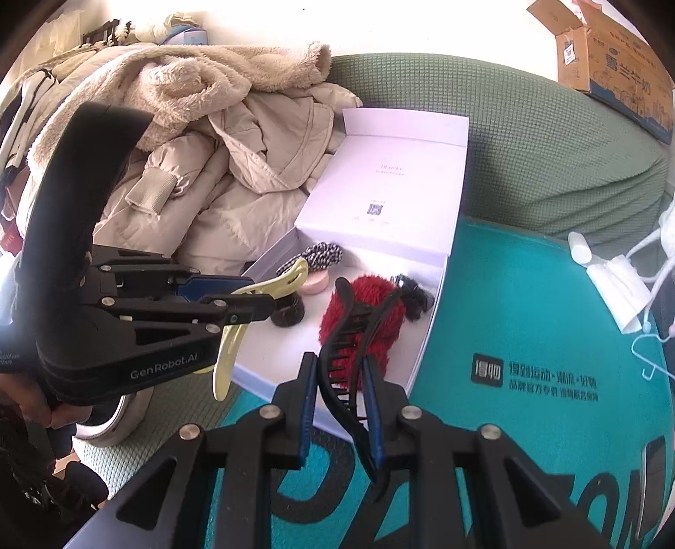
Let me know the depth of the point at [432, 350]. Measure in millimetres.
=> 274mm
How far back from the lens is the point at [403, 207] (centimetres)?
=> 35.0cm
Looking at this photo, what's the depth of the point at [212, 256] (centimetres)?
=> 37.8cm
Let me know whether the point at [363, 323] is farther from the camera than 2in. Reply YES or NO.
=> YES
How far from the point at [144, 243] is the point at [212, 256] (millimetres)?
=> 113mm
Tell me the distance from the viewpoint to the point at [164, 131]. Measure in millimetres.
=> 311mm
